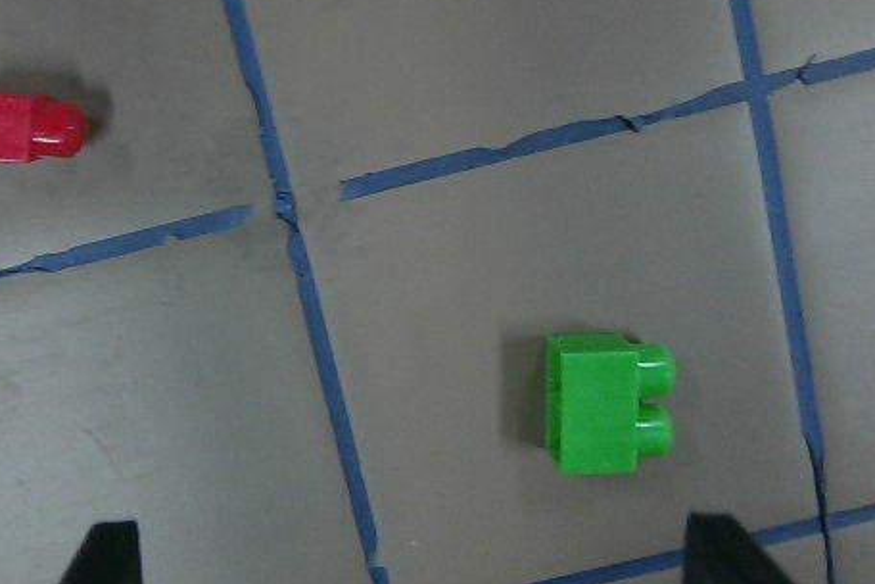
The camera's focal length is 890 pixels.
How far to the side of the end effector does the green block at (603,375) lie?
Right 114mm.
Distance of the green block at (603,375) from the lens?
432mm.
